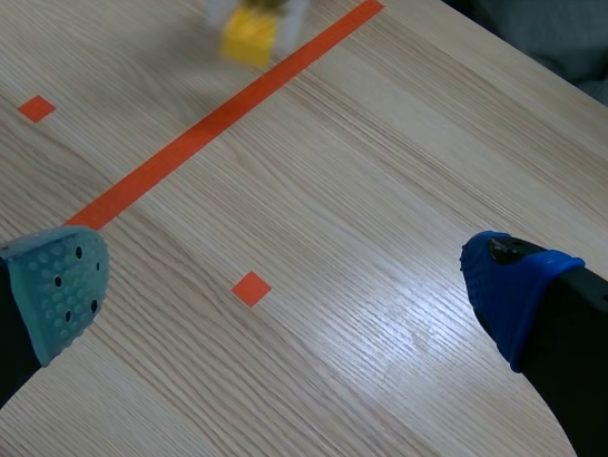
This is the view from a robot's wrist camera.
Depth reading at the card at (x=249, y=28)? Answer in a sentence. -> The camera sees the card at (x=249, y=28) at a depth of 12.1 in.
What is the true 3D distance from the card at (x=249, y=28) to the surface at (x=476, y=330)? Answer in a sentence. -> The direct distance between the card at (x=249, y=28) and the surface at (x=476, y=330) works out to 10.8 in.
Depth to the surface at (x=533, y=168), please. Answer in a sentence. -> The estimated depth of the surface at (x=533, y=168) from the camera is 15.8 in.
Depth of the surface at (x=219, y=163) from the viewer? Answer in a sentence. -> In this image, the depth of the surface at (x=219, y=163) is roughly 13.9 in.
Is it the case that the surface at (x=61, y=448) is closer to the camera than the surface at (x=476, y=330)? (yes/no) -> Yes
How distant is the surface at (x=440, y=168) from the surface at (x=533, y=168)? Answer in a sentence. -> Going straight from the surface at (x=533, y=168) to the surface at (x=440, y=168) covers 3.9 in.
